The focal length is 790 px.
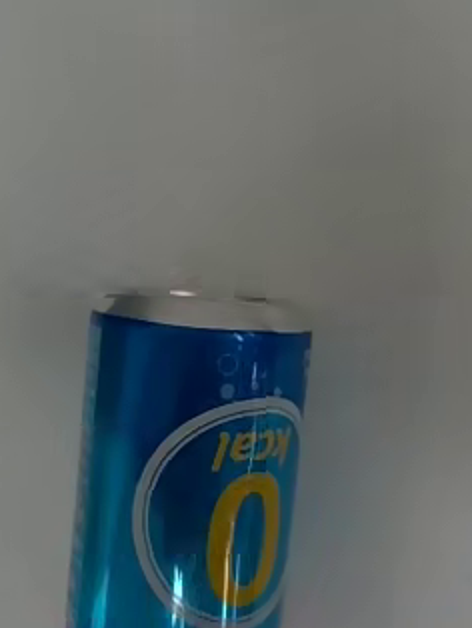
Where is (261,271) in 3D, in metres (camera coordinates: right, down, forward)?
(0.007, -0.012, 0.211)

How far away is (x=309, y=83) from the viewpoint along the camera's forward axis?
0.673 ft

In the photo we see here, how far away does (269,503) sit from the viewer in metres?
0.17

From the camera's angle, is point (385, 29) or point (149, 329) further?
point (385, 29)

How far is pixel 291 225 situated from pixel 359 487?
0.07 m

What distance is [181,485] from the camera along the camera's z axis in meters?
0.17

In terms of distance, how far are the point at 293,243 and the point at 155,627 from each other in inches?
3.94

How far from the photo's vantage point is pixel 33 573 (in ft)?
0.76

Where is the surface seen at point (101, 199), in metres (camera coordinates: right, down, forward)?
(-0.038, -0.032, 0.220)

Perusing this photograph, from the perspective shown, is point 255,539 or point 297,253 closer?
point 255,539

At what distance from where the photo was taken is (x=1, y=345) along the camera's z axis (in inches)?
9.02

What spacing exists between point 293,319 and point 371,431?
0.117ft

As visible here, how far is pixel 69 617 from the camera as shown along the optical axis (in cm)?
18.3

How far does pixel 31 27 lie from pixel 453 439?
0.16m

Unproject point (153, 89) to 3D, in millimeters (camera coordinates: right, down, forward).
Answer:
(-23, -62, 215)

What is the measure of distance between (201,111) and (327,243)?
0.162 feet

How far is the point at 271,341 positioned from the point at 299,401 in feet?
0.06

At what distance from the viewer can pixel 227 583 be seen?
0.554 feet

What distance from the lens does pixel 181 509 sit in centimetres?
16.5

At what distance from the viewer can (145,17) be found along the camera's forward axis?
0.702 ft
